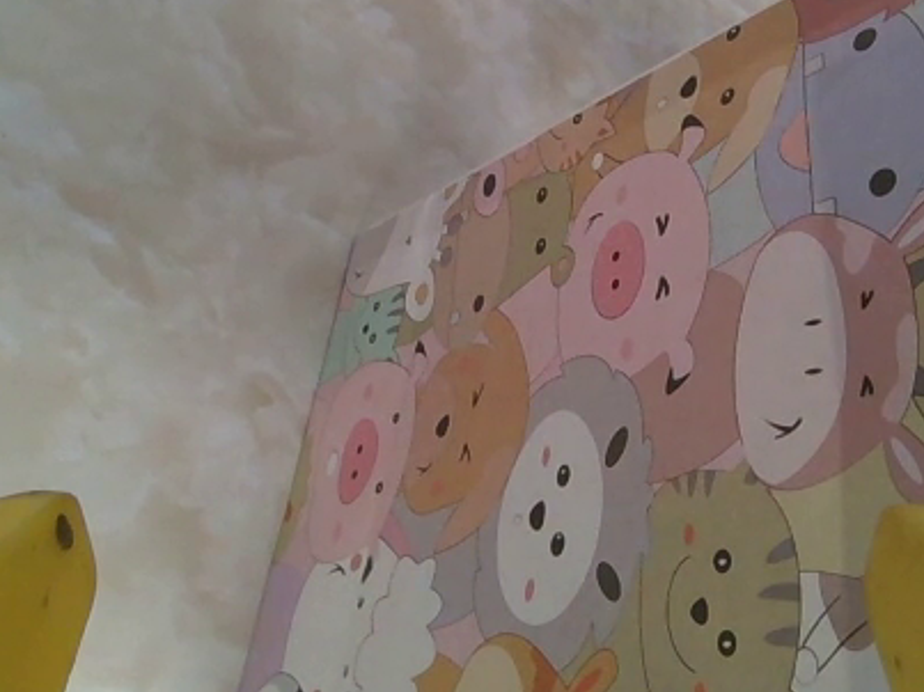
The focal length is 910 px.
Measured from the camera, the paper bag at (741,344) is 19 cm away.
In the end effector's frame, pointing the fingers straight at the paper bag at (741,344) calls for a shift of 5 cm to the right and 4 cm down.
